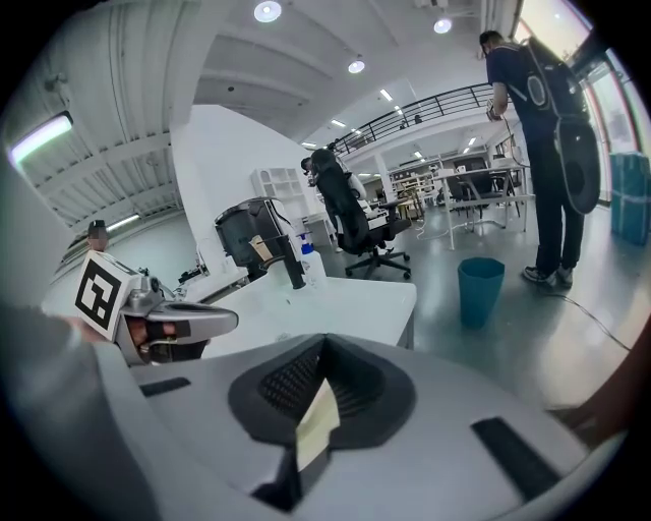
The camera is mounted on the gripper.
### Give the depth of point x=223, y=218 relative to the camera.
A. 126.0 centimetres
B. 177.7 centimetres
A. 126.0 centimetres

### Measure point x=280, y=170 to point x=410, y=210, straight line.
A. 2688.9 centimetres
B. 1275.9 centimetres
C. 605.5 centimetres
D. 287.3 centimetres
D. 287.3 centimetres

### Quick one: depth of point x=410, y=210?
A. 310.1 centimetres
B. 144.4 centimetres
A. 310.1 centimetres

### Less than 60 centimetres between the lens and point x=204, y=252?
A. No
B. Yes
A. No

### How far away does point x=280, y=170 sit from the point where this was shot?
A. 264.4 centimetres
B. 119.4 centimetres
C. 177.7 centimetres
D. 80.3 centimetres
A. 264.4 centimetres

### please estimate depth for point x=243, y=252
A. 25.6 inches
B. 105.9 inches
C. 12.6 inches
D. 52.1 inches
D. 52.1 inches

